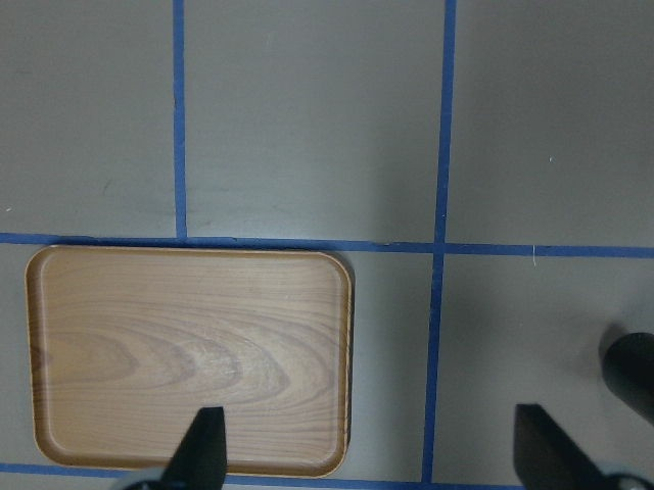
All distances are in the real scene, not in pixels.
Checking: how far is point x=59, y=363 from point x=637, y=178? About 577mm
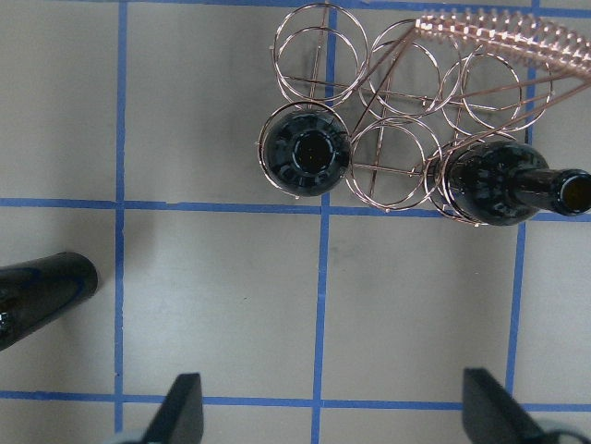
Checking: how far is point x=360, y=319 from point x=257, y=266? About 141mm
